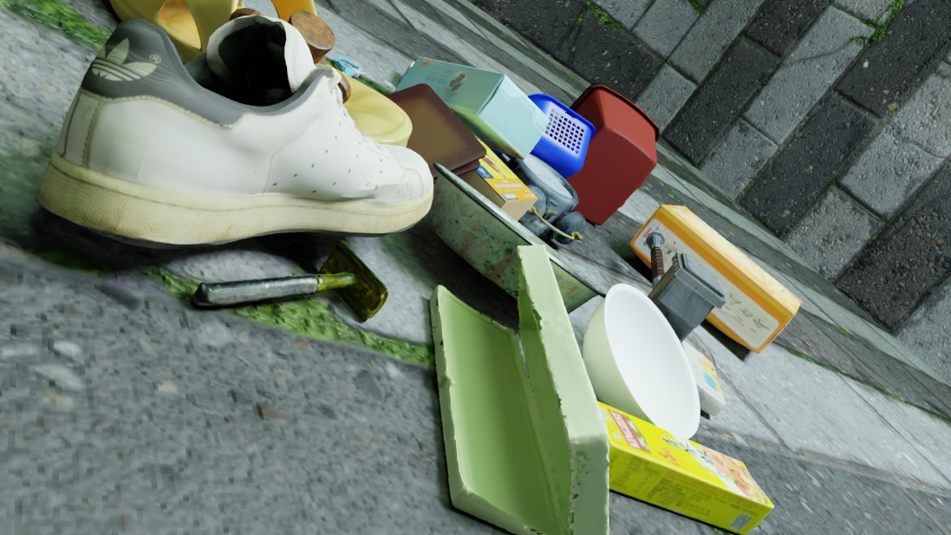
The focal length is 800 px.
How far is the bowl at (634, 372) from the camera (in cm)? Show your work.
Edges: (615, 284), (682, 441)
True size across the view ≈ 11.5 cm
Size in the image = √((682 - 615)² + (441 - 284)²) = 171 px
Depth = focal length · true size / size in the image = 800 · 11.5 / 171 = 53.8 cm
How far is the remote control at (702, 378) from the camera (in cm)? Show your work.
Edges: (688, 341), (709, 416)
True size across the view ≈ 6.8 cm
Size in the image = √((709 - 688)² + (416 - 341)²) = 78 px
Depth = focal length · true size / size in the image = 800 · 6.8 / 78 = 69.7 cm
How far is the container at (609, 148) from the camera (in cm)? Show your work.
Edges: (605, 85), (599, 225)
True size across the view ≈ 18.4 cm
Size in the image = √((605 - 599)² + (225 - 85)²) = 140 px
Depth = focal length · true size / size in the image = 800 · 18.4 / 140 = 105.1 cm
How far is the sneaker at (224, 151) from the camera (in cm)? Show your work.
Edges: (39, 183), (432, 176)
True size across the view ≈ 20.0 cm
Size in the image = √((432 - 39)² + (183 - 176)²) = 393 px
Depth = focal length · true size / size in the image = 800 · 20.0 / 393 = 40.7 cm
